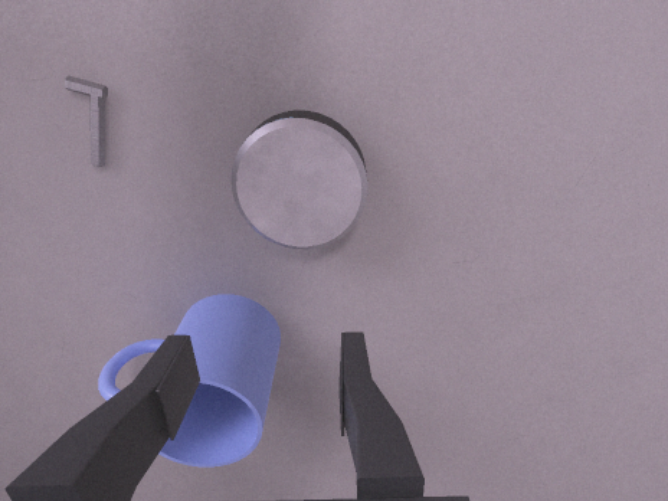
the mug in-plane fingertip correction ... 5.6 cm left and 9.3 cm down
remaining stroke from the gripper tips to the mug ... 11.4 cm
Wrist-cam up/down from the tool axis toward the can ... up
in-plane offset from the gripper's centerline to the hex key ... 13.0 cm left and 4.9 cm up
the can forward separation from the jaw tips along the gripper's pointing direction ... 15.3 cm
forward distance from the jaw tips along the gripper's pointing direction to the hex key ... 17.8 cm
